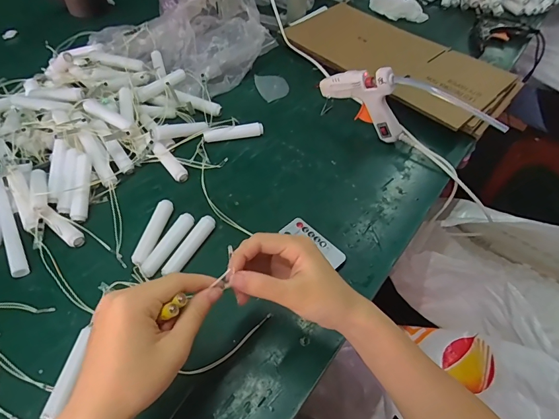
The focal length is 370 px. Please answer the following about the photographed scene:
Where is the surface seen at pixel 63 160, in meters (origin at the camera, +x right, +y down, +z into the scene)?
(-0.286, -0.066, 0.496)

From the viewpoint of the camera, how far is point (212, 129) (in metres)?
0.56

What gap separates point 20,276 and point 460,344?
657 millimetres

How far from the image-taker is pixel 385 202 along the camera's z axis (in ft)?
1.68

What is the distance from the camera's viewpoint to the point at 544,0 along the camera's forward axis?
943 mm

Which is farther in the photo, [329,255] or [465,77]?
[465,77]

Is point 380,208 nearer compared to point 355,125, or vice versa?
point 380,208

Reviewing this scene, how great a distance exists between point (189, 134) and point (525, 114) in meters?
1.28

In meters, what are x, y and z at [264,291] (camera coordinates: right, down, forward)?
(-0.012, 0.065, 0.291)

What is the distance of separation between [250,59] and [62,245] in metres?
0.43

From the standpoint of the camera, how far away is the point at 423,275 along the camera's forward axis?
676 mm

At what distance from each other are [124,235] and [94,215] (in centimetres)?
5.4

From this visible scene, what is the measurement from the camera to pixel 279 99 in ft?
2.14

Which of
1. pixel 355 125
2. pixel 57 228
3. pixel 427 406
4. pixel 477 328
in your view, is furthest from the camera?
pixel 477 328

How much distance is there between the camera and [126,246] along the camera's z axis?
0.45 m

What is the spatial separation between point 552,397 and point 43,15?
1.13 m

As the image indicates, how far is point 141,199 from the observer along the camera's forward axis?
0.50 metres

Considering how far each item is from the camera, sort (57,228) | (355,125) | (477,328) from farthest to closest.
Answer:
(477,328) → (355,125) → (57,228)

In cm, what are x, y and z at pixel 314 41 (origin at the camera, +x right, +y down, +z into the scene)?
(7.3, -35.0, 78.4)

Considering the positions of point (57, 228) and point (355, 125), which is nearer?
point (57, 228)

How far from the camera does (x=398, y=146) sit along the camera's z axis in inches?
23.23

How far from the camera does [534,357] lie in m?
0.53

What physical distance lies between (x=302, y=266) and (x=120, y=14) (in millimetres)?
795
